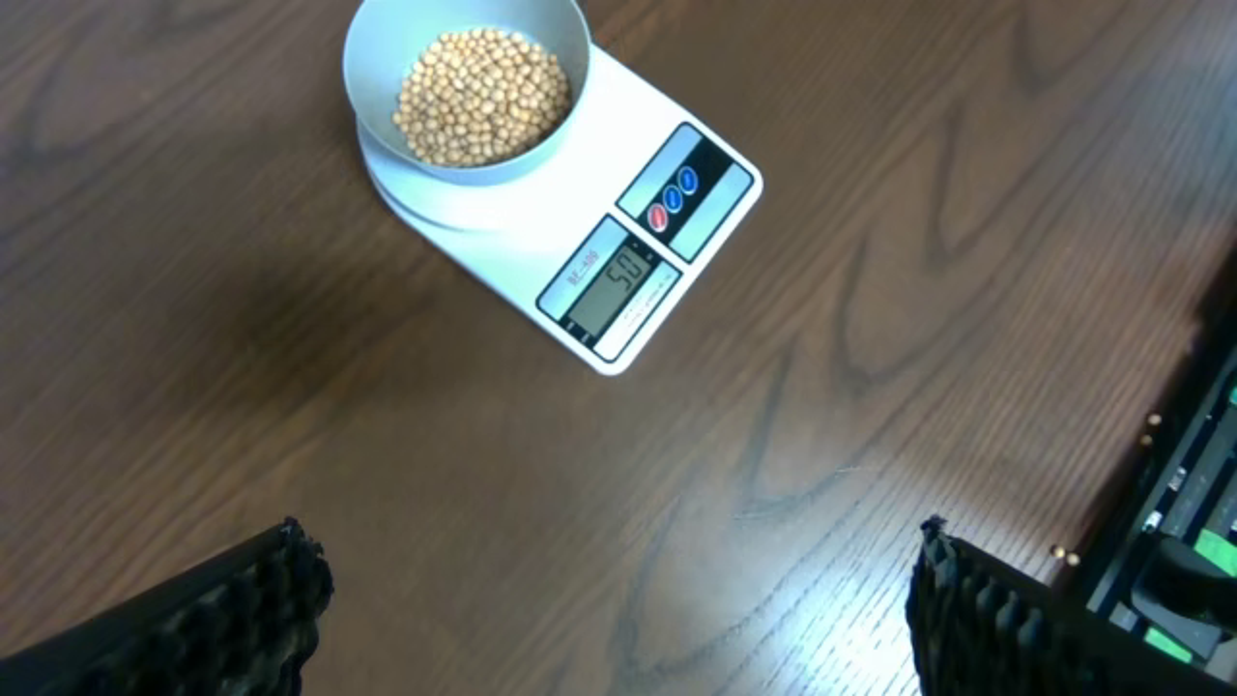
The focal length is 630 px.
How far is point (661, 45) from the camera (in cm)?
40.2
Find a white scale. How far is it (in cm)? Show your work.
Pixel: (590, 238)
Opposite edges: (473, 275), (631, 72)
Span in the image = √((631 - 473)² + (275 - 72)²) = 257 px
Real span ≈ 15.3 cm
Depth = focal length · real span / span in the image = 630 · 15.3 / 257 = 37.5 cm
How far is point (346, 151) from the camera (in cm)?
38.3
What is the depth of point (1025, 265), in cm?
38.6
